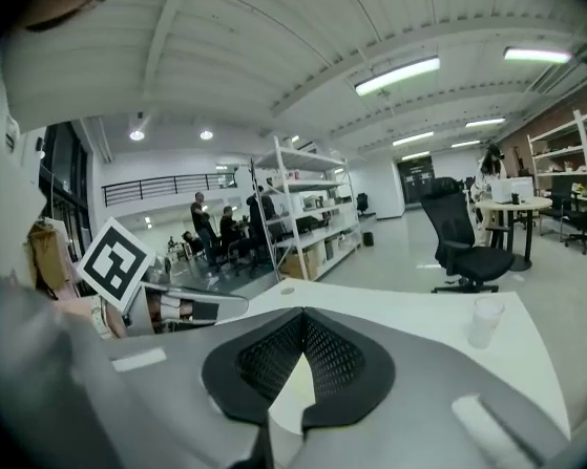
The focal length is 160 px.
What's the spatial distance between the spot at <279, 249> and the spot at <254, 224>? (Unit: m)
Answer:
Approximately 0.512 meters.
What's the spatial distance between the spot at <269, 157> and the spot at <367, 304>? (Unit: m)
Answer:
Approximately 1.962 meters.
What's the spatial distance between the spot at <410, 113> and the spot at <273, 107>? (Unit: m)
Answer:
Approximately 3.033 meters.
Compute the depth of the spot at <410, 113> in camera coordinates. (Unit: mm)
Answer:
Its depth is about 2484 millimeters.
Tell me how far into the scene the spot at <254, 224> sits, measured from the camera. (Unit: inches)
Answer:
Somewhere near 88.7 inches.
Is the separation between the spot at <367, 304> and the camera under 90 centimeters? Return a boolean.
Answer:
true
